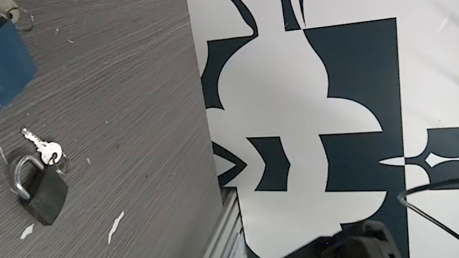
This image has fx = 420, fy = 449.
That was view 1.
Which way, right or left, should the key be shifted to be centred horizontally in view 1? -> right
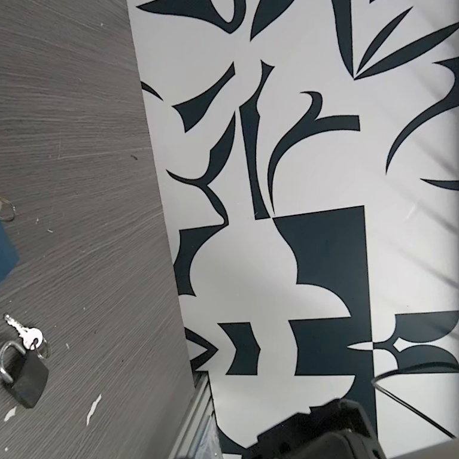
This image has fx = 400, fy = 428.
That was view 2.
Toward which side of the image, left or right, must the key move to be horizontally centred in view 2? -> right
